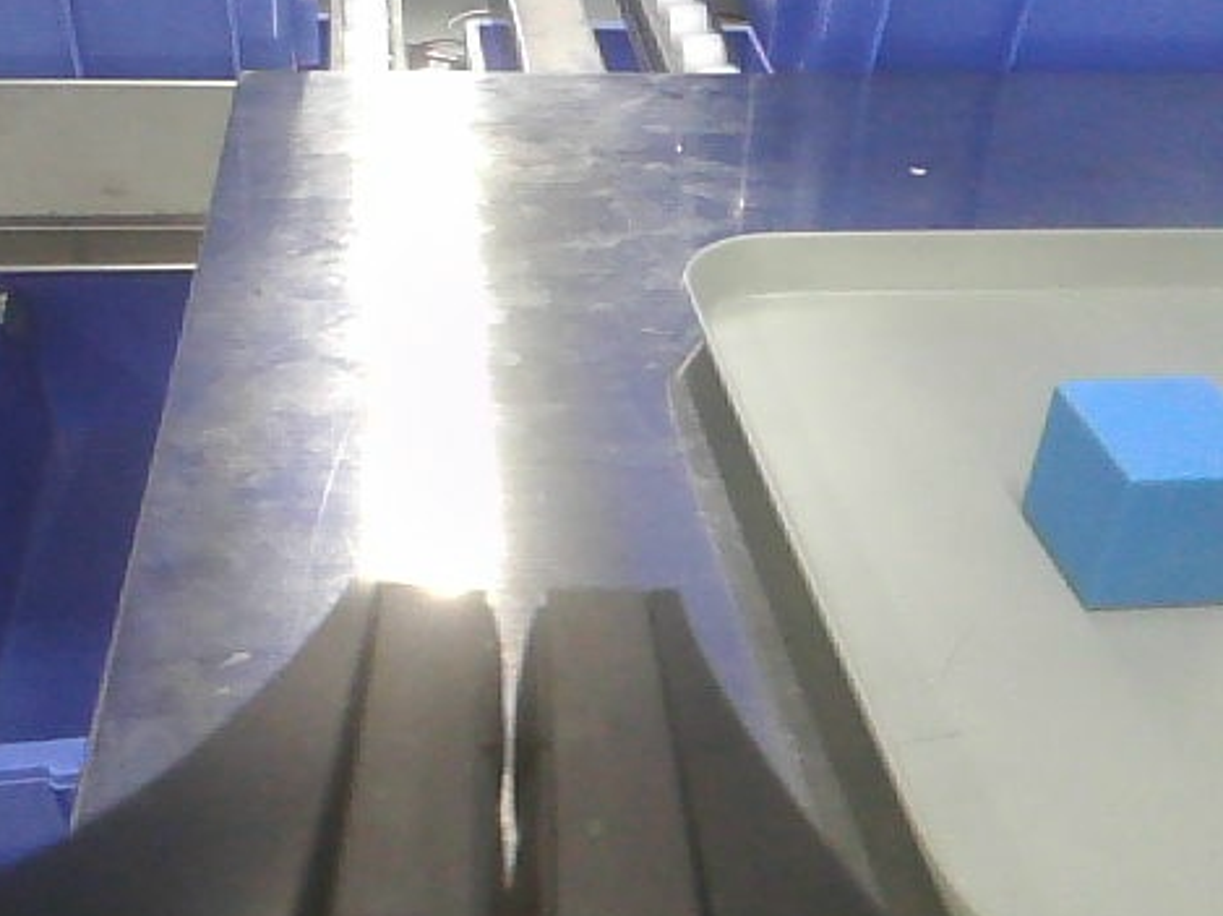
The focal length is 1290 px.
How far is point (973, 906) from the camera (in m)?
0.194
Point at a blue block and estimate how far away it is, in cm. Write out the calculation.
Position in the image: (1156, 491)
Endpoints: (1160, 379), (1160, 604)
Span in the image = 604 − 379 = 225 px
Physical span ≈ 4.7 cm
Depth = focal length × physical span / span in the image = 1290 × 4.7 / 225 = 26.9 cm
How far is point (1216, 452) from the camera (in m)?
0.260
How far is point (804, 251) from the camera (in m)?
0.386
